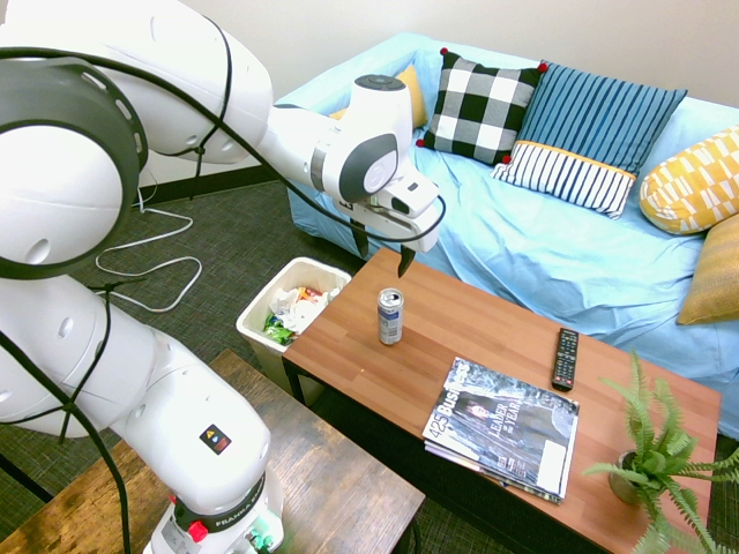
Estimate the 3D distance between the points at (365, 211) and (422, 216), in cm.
11.8
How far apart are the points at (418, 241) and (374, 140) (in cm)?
20.6
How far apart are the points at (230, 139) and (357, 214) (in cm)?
43.1
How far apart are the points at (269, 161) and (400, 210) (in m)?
0.203
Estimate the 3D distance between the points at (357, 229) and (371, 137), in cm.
27.0
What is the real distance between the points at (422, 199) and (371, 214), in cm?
11.4
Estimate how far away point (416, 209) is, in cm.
67.0
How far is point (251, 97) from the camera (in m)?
0.357
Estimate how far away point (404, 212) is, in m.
0.686
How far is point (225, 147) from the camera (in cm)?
36.9
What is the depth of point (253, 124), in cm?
36.9
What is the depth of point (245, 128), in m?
0.365
